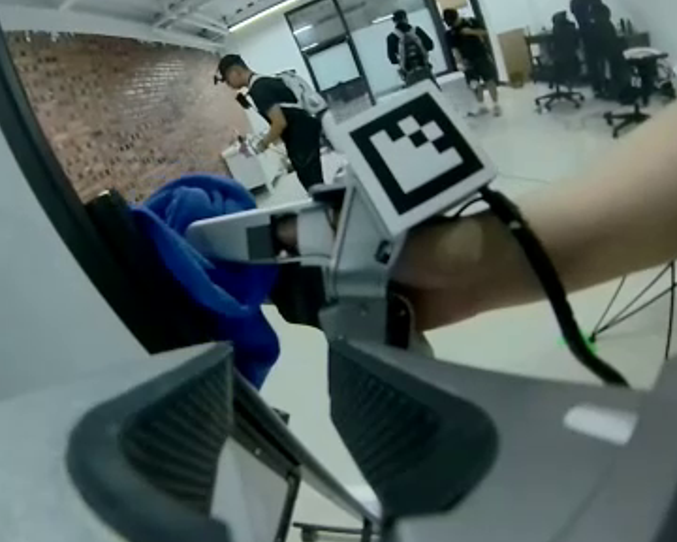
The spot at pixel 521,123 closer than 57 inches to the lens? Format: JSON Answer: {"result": false}
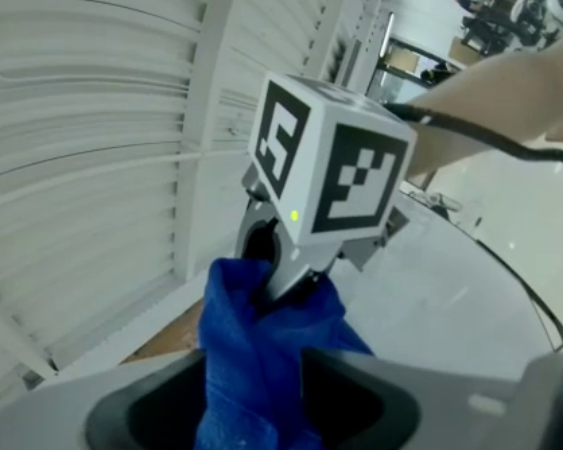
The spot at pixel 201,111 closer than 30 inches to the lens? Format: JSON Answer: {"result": false}
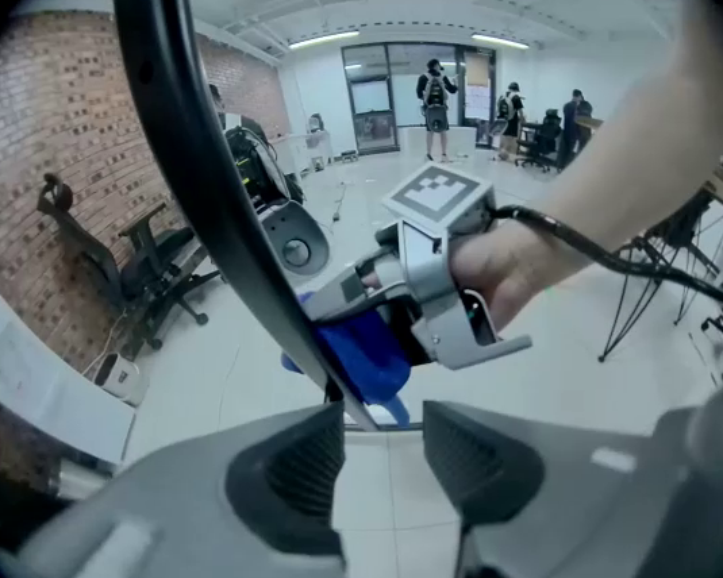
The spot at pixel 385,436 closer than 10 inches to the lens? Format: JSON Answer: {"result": false}
